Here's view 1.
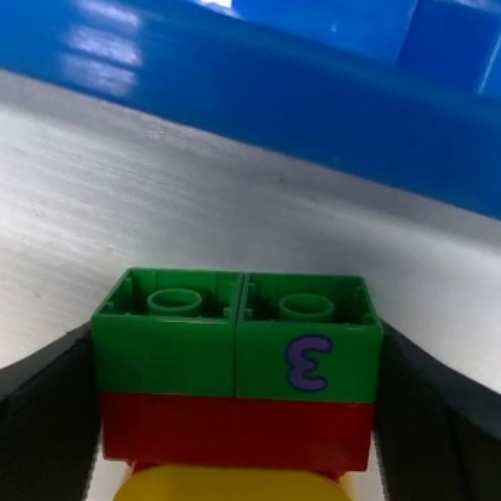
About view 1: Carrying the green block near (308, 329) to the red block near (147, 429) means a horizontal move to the left in the frame.
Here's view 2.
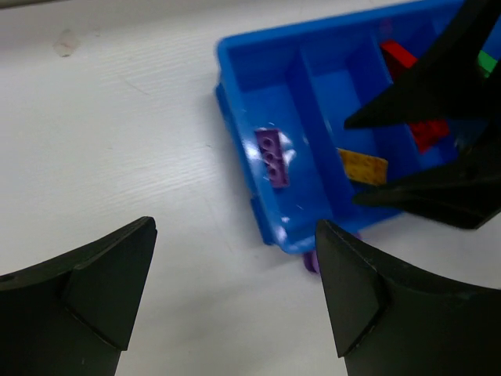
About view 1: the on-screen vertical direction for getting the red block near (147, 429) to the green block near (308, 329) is up
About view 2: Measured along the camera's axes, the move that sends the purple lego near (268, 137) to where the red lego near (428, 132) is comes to 17.6 centimeters to the right, 0.7 centimeters up and 0.6 centimeters forward.
